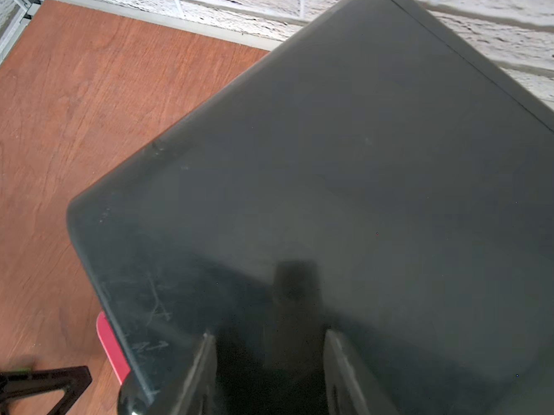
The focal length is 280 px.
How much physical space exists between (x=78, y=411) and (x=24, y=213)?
211 millimetres

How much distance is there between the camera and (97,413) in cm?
27.0

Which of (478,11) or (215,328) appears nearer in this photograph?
(215,328)

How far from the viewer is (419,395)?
0.310 feet

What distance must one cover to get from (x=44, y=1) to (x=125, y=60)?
18.7 centimetres

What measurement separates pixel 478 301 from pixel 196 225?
0.111 meters

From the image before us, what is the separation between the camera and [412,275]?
0.109 metres

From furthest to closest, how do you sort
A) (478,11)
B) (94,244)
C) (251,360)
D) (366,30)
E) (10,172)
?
(10,172), (478,11), (366,30), (94,244), (251,360)

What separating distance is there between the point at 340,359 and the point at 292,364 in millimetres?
19

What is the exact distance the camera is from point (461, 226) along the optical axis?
11.2 centimetres

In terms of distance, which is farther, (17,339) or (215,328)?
(17,339)

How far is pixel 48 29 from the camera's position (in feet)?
1.305

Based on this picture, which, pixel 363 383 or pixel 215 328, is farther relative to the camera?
pixel 215 328

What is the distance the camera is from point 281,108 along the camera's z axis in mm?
136

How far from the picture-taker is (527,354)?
96 millimetres

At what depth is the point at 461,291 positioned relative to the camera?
0.105m

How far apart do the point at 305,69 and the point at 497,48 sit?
0.272m

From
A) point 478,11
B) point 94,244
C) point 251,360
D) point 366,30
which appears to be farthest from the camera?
point 478,11

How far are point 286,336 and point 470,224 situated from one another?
83mm

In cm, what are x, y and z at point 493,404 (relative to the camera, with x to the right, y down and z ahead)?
(6.9, 5.8, 9.3)

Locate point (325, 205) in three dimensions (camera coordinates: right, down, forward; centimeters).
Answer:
(2.0, -0.1, 12.0)

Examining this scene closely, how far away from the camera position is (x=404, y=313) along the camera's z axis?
0.104m

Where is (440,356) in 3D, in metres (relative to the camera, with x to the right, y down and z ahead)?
(0.055, 0.047, 0.098)
